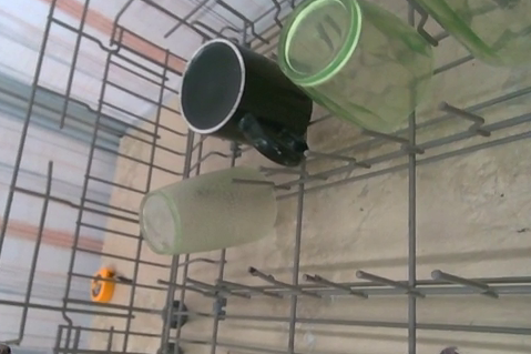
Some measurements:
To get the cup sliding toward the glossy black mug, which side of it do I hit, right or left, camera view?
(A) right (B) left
A
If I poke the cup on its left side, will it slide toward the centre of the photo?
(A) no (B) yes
A
